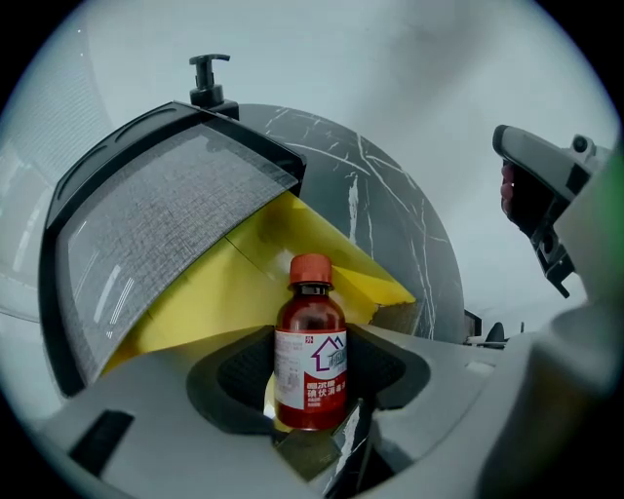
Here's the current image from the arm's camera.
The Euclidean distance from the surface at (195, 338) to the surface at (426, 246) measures 298 mm.
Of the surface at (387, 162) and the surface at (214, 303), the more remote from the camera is the surface at (387, 162).
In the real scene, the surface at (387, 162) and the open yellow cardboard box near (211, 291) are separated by 387 mm, point to point.
